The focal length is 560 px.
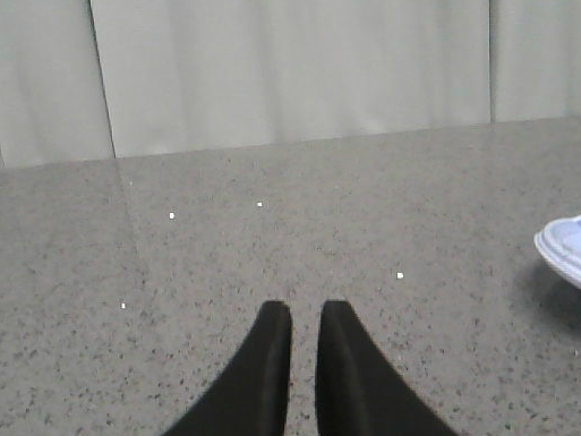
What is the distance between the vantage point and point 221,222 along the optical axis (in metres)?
0.439

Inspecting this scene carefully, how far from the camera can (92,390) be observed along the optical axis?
0.270 metres

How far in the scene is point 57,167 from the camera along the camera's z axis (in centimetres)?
61.7

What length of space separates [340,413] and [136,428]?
0.188 meters

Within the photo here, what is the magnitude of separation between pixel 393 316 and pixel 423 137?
0.354 m

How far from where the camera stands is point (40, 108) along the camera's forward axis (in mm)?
600

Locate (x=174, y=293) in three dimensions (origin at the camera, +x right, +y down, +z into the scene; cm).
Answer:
(-7.0, 4.6, 34.5)

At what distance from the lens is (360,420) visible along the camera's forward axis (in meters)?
0.074

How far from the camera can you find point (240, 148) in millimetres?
627

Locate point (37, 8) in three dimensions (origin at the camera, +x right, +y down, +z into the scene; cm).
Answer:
(-25.2, -20.9, 55.8)

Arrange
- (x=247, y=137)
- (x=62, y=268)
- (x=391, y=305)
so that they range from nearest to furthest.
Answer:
(x=391, y=305)
(x=62, y=268)
(x=247, y=137)

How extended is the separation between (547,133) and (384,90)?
18.1cm

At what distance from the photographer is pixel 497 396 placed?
0.241m

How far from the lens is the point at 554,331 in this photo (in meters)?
0.278

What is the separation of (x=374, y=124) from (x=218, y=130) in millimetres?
181

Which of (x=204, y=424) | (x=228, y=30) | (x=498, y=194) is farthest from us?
(x=228, y=30)

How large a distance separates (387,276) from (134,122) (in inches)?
15.14

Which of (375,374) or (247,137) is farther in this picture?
(247,137)

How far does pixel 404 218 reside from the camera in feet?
1.373

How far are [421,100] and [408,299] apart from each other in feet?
1.242

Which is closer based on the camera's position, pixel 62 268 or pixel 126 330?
pixel 126 330

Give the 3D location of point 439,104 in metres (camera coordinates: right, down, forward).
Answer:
(0.175, -0.132, 0.643)
